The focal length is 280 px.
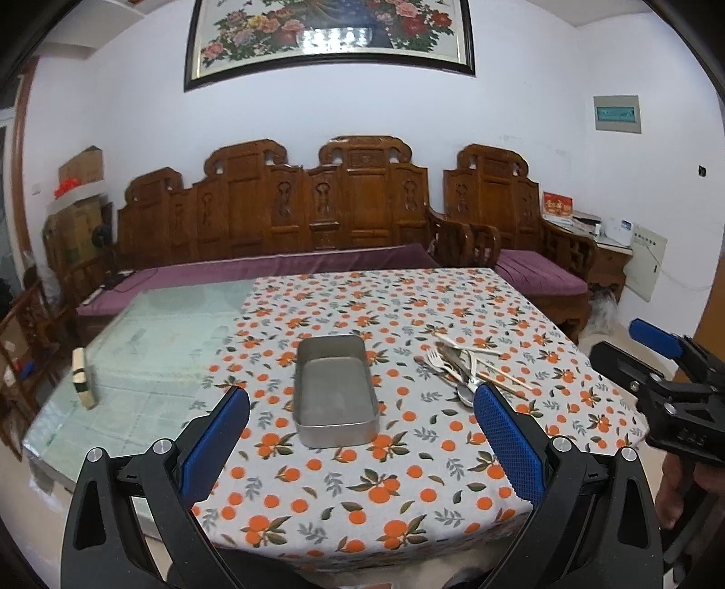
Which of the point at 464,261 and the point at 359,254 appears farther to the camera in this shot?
the point at 359,254

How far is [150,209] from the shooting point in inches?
53.47

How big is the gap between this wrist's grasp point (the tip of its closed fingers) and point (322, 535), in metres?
0.26

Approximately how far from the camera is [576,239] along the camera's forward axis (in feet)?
3.89

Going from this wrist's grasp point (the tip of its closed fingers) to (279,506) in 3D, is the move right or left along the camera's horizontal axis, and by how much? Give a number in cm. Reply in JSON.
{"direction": "left", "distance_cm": 10.4}

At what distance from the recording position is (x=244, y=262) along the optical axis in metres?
1.39

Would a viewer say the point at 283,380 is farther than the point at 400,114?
No

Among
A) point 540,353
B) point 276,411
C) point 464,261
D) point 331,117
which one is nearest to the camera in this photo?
point 276,411

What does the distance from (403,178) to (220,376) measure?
1392 mm

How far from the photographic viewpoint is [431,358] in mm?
539

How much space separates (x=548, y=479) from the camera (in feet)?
0.18

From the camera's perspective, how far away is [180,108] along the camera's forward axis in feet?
3.74

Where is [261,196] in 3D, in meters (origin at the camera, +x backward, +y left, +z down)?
(-1.421, 0.569, -0.632)

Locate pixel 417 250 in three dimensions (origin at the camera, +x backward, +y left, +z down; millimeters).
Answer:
(-1456, -296, -311)

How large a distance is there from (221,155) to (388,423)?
1657mm

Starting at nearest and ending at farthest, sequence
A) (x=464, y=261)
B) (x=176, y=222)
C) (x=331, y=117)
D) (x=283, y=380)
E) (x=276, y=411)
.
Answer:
(x=276, y=411)
(x=283, y=380)
(x=464, y=261)
(x=331, y=117)
(x=176, y=222)

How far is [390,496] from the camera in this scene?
294 millimetres

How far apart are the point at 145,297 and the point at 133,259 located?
1.03 m

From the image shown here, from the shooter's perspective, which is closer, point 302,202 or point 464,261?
point 464,261

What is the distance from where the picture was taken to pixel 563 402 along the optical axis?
39.9cm

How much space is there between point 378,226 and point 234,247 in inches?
33.04

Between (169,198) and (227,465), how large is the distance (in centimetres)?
173.0

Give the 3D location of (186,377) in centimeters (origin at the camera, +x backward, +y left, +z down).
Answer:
(-48.6, 36.8, 14.4)

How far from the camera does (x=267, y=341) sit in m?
0.59

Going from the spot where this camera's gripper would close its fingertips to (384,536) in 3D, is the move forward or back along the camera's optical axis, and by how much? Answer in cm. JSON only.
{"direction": "forward", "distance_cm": 11.5}

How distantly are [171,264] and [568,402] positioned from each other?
1.98 metres

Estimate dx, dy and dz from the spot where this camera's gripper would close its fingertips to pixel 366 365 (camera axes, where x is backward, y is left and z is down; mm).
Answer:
(-380, -8, 71)
